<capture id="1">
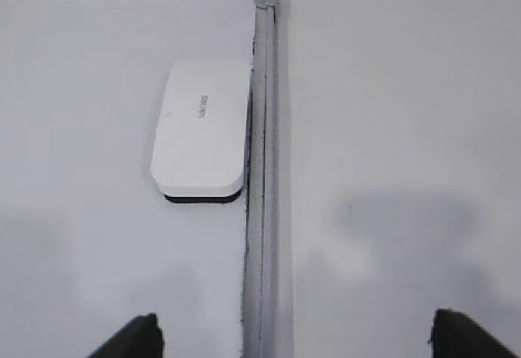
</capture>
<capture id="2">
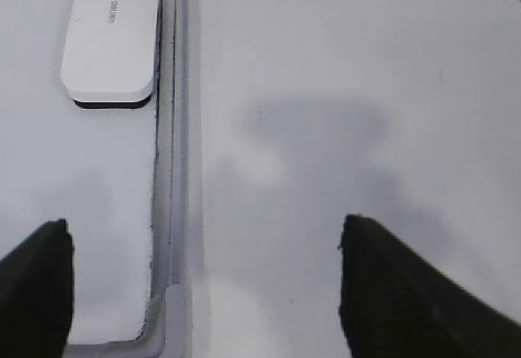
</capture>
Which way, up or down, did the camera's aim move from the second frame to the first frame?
Up.
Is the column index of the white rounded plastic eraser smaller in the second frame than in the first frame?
Yes.
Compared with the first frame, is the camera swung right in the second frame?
Yes.
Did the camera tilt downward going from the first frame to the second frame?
Yes.
